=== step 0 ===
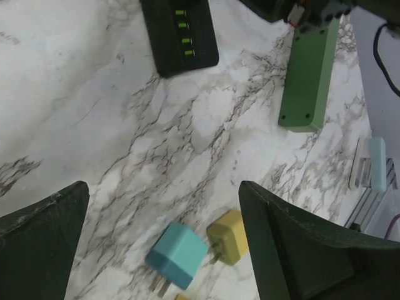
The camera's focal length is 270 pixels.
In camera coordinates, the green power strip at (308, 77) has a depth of 35.1cm.
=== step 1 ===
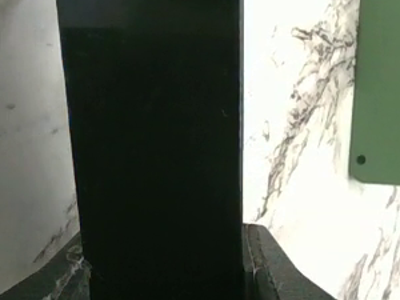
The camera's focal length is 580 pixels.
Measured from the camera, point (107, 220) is 10.7cm away.
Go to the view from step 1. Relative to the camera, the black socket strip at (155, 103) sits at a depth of 10.0cm.
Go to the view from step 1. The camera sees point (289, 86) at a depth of 27.1cm.
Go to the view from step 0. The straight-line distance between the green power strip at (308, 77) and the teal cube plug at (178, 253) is 26.5cm.
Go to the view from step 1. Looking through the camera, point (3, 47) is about 15.1cm away.
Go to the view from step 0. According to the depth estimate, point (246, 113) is 32.2cm from the camera.
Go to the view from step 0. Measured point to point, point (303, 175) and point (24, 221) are 39.4cm apart.
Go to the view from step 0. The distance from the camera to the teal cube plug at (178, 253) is 23.0cm.
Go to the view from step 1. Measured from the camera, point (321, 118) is 29.9cm away.
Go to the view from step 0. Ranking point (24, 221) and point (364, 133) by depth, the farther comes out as point (364, 133).
